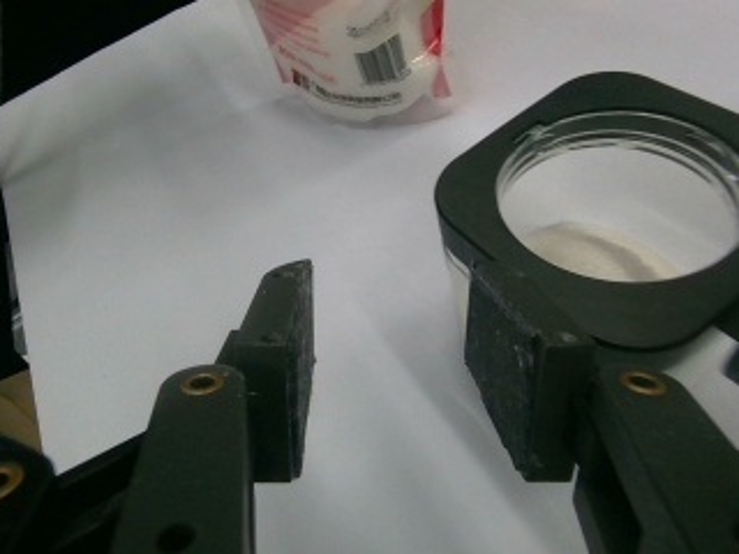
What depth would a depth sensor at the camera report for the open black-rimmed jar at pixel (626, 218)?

21.6 centimetres

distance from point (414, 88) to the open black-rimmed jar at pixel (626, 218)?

11.9 centimetres

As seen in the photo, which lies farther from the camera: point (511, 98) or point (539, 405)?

point (511, 98)

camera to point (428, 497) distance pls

17.3 centimetres

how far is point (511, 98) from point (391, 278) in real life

12.7 centimetres

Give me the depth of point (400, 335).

21.1 centimetres

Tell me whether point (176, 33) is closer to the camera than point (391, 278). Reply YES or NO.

NO

